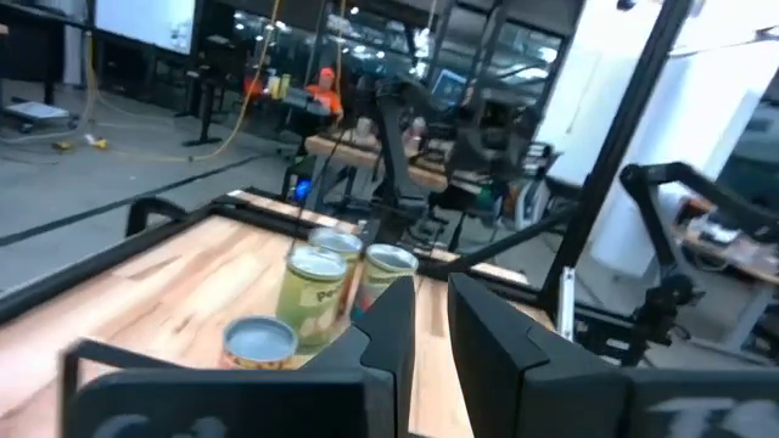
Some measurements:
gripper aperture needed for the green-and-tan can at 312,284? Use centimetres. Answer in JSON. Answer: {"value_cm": 6.1}
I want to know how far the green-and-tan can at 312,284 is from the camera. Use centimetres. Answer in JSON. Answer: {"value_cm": 40.0}
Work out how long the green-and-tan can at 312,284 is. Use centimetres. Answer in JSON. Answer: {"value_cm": 10.6}
